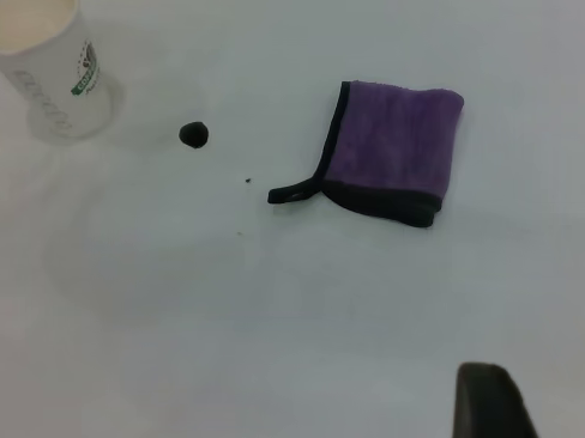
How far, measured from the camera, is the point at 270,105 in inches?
25.59

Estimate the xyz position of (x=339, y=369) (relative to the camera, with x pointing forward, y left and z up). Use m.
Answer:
(0.507, -0.033, -0.105)

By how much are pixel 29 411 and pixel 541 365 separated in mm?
355

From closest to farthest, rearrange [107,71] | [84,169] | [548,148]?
1. [548,148]
2. [84,169]
3. [107,71]

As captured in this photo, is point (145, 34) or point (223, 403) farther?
point (145, 34)

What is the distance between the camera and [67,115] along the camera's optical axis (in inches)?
24.70

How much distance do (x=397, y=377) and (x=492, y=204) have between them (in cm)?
16.0

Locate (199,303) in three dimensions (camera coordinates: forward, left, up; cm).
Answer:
(55.0, 7.0, -6.4)

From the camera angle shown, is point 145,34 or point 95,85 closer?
point 95,85

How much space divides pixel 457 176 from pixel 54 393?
0.344 meters

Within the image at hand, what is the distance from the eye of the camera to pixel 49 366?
538 mm

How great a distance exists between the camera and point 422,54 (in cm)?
65.9

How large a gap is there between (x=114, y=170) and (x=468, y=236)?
0.994 ft

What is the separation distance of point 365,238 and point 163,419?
0.648 ft

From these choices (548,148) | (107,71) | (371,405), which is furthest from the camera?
(107,71)

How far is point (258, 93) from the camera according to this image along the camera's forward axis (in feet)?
2.162

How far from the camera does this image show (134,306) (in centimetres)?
55.6

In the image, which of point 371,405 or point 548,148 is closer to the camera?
point 371,405

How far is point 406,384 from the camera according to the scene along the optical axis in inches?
19.46

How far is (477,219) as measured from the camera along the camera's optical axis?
557 millimetres

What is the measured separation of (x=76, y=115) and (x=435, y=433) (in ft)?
1.289

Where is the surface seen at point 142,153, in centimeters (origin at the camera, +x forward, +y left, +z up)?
(64.0, 13.1, 5.7)

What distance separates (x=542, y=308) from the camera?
20.13 inches
